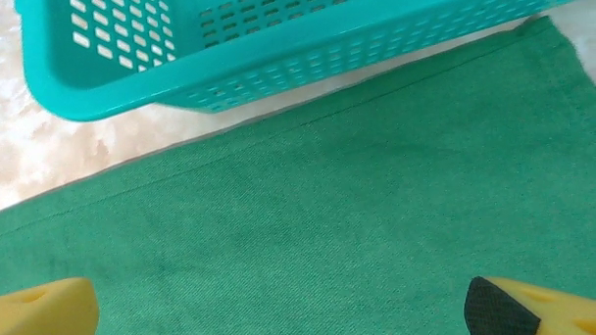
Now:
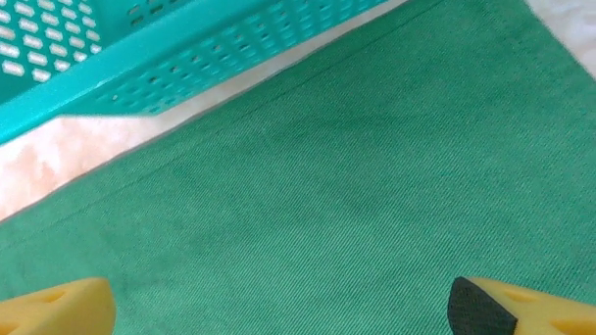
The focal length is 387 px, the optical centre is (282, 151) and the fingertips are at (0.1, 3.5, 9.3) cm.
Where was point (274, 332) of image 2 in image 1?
[300, 334]
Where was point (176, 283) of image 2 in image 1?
[211, 273]
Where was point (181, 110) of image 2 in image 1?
[238, 112]
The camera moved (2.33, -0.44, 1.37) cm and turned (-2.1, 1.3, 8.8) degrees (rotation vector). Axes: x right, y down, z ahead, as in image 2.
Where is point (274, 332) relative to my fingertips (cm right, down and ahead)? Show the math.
Same point in image 1: (300, 334)
Lens distortion: small
Without the rotation = (300, 334) rotated by (2.1, -1.3, -8.8) degrees = (317, 313)
Parallax in x = 317 - 274 = 43 px
Pixels from centre = 317 - 282 = 35 px
Depth = (focal length * move right - pixels from centre * move ahead) / parallax = (387 * 2.33 - 35 * 1.37) / 43 = (901.71 - 47.95) / 43 = 853.76 / 43 = 19.9 cm
Right of the camera = (x - centre x) * depth / focal length = (274 - 282) * 19.9 / 387 = -0.4 cm
Down from the camera = (y - centre y) * depth / focal length = (332 - 151) * 19.9 / 387 = 9.3 cm
Offset = (right, down, depth) - fingertips = (-0.4, 9.3, 19.9) - (0.1, 3.5, 9.3) = (-0.5, 5.8, 10.6) cm
Is that point where the fingertips would close? no
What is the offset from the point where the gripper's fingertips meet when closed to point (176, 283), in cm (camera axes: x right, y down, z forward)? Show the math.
Same point in image 1: (211, 273)
Lens distortion: small
Without the rotation = (211, 273) rotated by (2.1, -1.3, -8.8) degrees = (221, 268)
Parallax in x = 221 - 176 = 45 px
Pixels from centre = 221 - 282 = -61 px
Depth = (focal length * move right - pixels from centre * move ahead) / parallax = (387 * 2.33 - (-61) * 1.37) / 45 = (901.71 - (-83.57)) / 45 = 985.28 / 45 = 21.9 cm
Right of the camera = (x - centre x) * depth / focal length = (176 - 282) * 21.9 / 387 = -6.0 cm
Down from the camera = (y - centre y) * depth / focal length = (283 - 151) * 21.9 / 387 = 7.5 cm
Offset = (right, down, depth) - fingertips = (-6.0, 7.5, 21.9) - (0.1, 3.5, 9.3) = (-6.1, 4.0, 12.6) cm
Is that point where the fingertips would close? no
